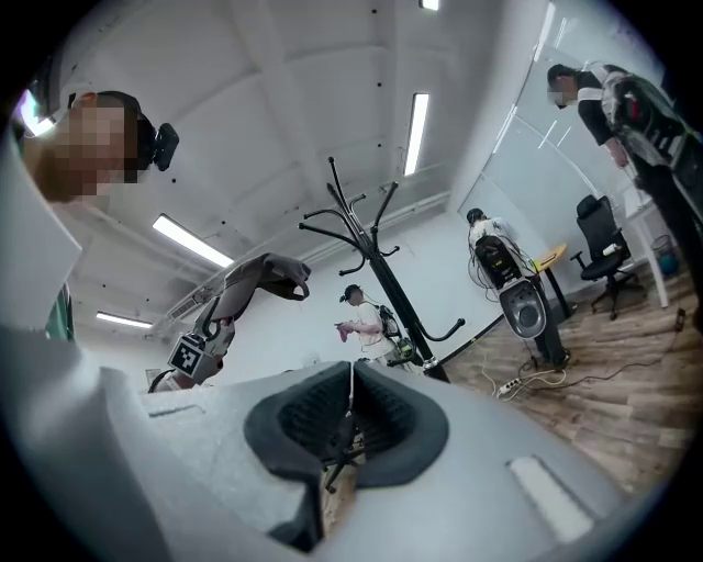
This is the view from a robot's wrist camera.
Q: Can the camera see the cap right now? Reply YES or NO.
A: YES.
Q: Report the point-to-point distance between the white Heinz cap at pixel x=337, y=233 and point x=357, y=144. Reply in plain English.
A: I can't find the white Heinz cap in this picture.
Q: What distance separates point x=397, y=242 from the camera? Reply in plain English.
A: About 338 centimetres.
